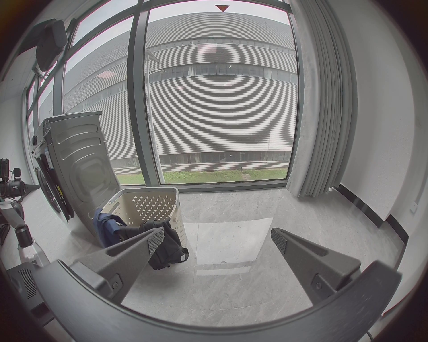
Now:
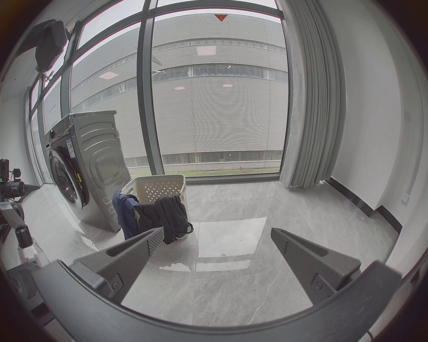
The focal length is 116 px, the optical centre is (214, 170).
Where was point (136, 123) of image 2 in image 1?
[127, 123]
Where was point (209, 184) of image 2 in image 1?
[208, 192]
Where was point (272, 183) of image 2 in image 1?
[279, 191]
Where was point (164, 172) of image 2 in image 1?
[160, 175]
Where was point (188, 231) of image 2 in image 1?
[182, 260]
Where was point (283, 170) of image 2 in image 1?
[291, 177]
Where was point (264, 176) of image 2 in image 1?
[270, 182]
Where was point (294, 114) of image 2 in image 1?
[306, 114]
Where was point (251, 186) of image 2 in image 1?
[255, 195]
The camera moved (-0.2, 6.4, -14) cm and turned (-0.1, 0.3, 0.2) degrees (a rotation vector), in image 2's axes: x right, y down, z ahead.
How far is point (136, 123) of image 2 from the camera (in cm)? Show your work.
Match in image 1: (127, 123)
Lens distortion: too large to triangulate
Depth by eye ≈ 102.3 cm
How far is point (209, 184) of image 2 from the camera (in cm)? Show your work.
Match in image 1: (208, 192)
Lens distortion: small
With the camera's turn undone = (208, 192) rotated by (0.1, -0.3, -0.2) degrees = (207, 192)
Disparity in y = 192 - 184 = 8 px, too small to triangulate
Depth by eye ≈ 127.3 cm
